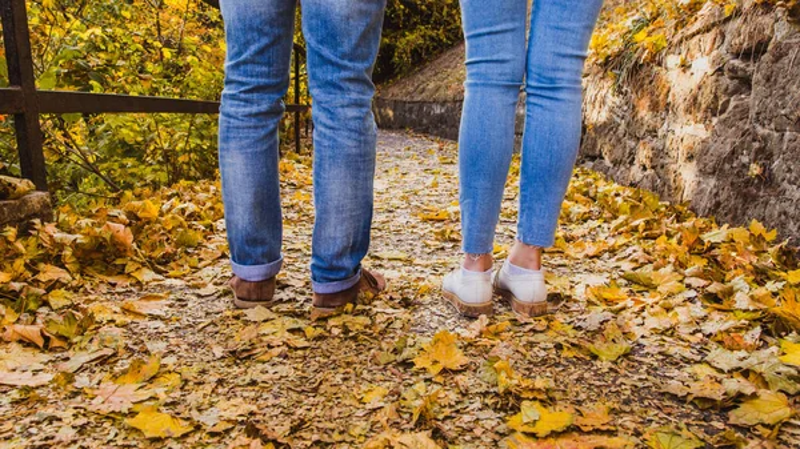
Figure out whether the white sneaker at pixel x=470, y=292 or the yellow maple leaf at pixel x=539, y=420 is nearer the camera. The yellow maple leaf
